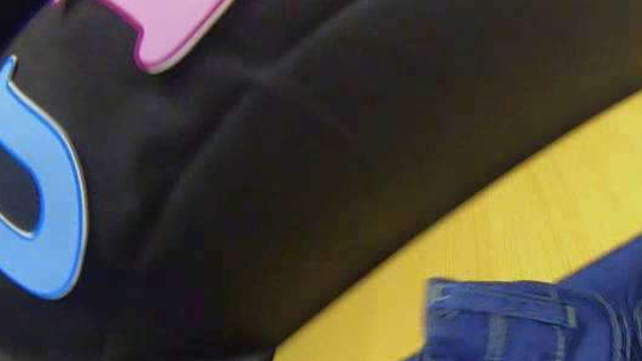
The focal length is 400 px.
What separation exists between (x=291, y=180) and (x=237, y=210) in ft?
0.242

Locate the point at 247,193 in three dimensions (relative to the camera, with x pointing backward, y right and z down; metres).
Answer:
(-0.402, -0.077, 0.011)

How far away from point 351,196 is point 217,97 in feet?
0.600

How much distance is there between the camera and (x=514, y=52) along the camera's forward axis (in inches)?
11.58

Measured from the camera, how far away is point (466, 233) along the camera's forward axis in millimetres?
350

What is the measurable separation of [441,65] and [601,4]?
0.157 m

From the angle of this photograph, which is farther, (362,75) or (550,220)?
(362,75)

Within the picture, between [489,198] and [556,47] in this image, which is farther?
[489,198]

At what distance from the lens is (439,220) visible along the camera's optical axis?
42.1 centimetres

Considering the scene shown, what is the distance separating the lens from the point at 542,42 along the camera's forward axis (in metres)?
0.283

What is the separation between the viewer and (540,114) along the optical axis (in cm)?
33.0

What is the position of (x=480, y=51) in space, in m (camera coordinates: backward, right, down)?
(-0.298, 0.119, -0.132)

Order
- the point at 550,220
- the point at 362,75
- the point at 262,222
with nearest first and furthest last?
the point at 550,220 → the point at 362,75 → the point at 262,222

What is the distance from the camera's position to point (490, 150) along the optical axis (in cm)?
36.1

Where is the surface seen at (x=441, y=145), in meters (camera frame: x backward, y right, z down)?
(-0.362, 0.112, -0.040)

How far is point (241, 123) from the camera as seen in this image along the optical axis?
0.355m

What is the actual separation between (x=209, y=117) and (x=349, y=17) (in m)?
0.151

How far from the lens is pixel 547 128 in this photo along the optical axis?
340 millimetres

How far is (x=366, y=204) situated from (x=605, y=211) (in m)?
0.245

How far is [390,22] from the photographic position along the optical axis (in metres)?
0.292

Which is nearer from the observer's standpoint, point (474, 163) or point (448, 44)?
point (448, 44)

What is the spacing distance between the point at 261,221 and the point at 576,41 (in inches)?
14.53

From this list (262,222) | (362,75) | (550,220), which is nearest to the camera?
(550,220)
